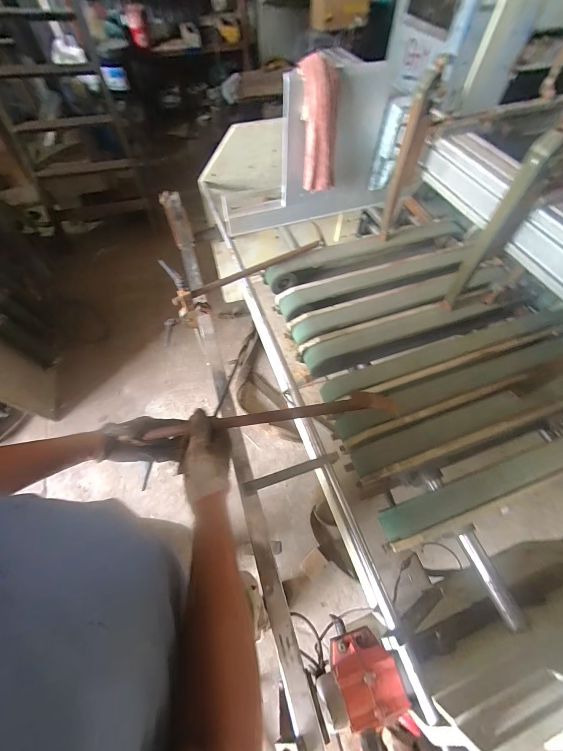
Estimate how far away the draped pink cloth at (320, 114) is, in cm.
65.3
